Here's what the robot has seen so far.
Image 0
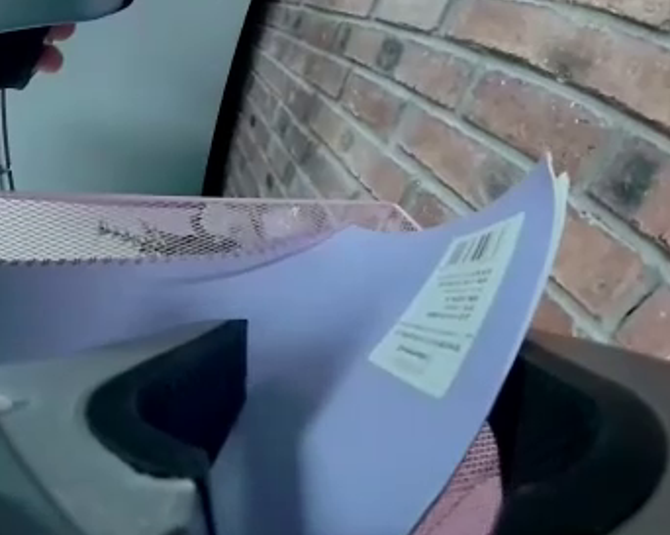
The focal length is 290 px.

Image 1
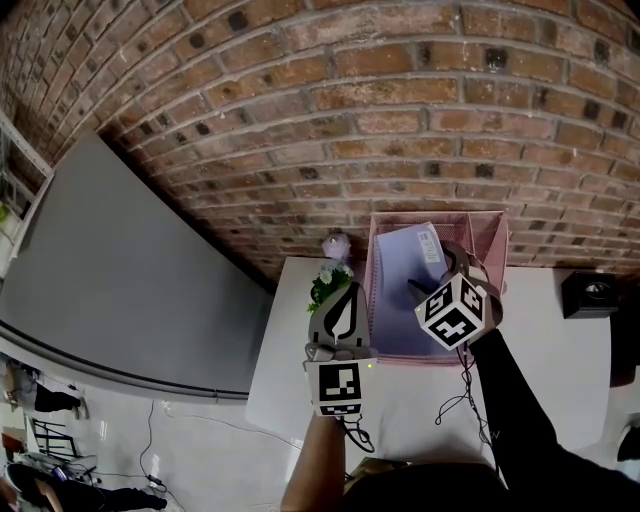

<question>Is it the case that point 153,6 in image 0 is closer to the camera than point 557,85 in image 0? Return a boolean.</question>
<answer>False</answer>
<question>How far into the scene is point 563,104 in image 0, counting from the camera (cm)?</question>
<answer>~14.6 cm.</answer>
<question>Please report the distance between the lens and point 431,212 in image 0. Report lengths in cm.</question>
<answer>~25.8 cm.</answer>
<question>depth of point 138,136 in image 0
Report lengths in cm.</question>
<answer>~57.2 cm.</answer>
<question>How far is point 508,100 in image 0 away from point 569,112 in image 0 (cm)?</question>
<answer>~4.8 cm.</answer>
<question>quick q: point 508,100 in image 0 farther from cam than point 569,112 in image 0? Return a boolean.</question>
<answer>True</answer>
